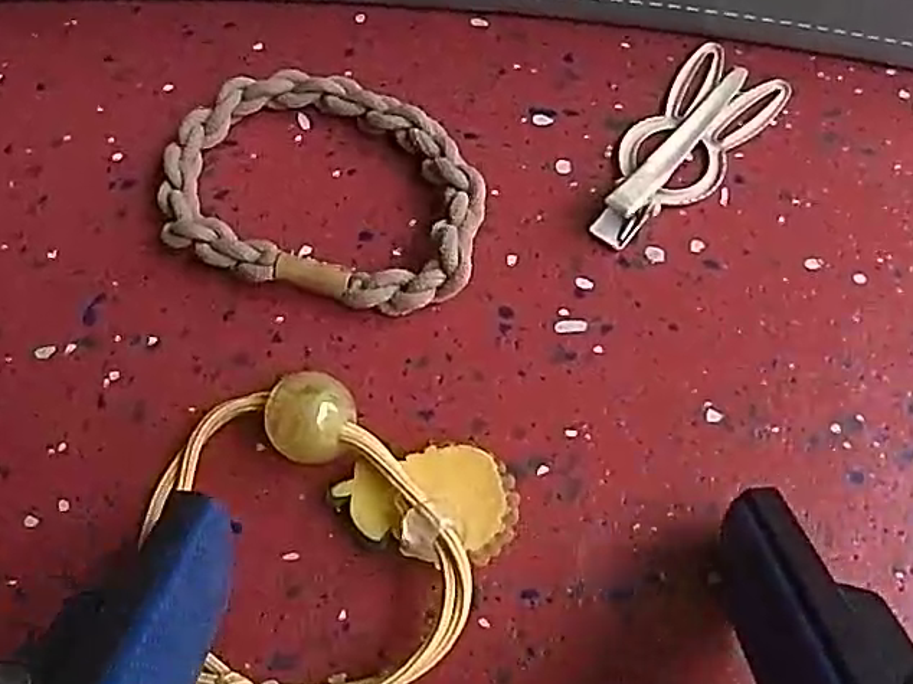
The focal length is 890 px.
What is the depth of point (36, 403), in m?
0.14
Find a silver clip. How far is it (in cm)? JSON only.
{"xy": [714, 114], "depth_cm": 16.4}
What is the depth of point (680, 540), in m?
0.12
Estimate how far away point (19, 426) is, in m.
0.13
